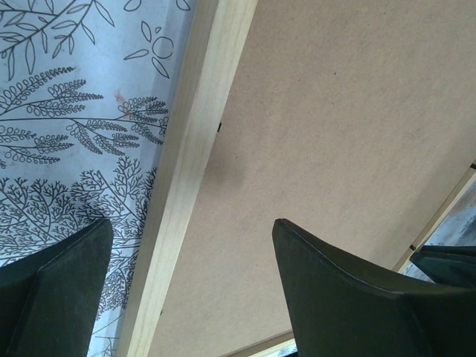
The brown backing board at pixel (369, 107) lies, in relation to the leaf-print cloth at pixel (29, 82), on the right side of it in the image.
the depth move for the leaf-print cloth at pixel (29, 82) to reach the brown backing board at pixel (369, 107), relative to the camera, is farther
